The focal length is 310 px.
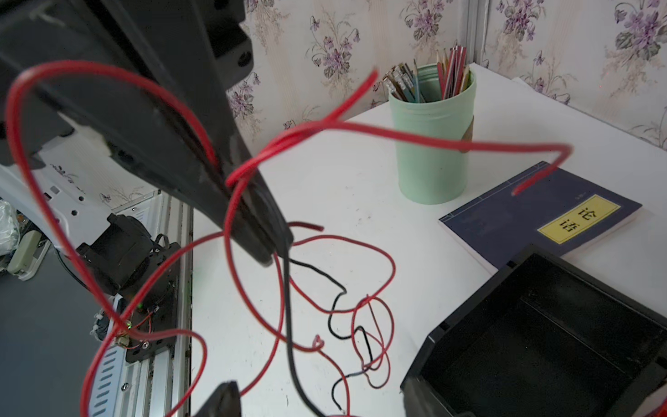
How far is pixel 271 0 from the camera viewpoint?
587mm

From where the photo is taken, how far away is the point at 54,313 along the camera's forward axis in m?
0.498

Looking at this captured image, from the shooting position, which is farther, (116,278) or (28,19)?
(116,278)

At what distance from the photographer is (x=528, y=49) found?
2.098 ft

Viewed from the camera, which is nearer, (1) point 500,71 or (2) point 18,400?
(2) point 18,400

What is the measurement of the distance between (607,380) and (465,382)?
11.9 cm

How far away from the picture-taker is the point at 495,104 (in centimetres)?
61.6

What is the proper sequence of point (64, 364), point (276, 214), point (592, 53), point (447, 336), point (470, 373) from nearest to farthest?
point (276, 214), point (447, 336), point (470, 373), point (64, 364), point (592, 53)

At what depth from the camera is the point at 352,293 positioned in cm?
40.4

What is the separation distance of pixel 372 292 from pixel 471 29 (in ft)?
2.067

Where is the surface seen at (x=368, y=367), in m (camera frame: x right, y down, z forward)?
(0.038, 0.165, 0.336)

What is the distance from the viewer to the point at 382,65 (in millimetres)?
727

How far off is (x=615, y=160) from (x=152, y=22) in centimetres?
58.3

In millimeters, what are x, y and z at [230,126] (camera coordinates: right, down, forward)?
(-31, -23, 91)

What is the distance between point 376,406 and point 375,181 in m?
0.333

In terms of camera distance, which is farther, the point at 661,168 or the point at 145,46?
the point at 661,168

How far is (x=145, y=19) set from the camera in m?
0.074

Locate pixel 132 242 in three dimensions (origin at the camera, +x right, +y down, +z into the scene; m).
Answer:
(-0.273, 0.043, 0.398)

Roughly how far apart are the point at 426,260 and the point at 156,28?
39.2 cm

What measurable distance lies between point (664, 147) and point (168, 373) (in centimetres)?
75.8

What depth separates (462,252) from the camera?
1.345ft

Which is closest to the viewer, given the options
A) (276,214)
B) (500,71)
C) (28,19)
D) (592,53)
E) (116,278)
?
(28,19)

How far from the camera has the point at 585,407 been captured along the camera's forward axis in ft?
0.900
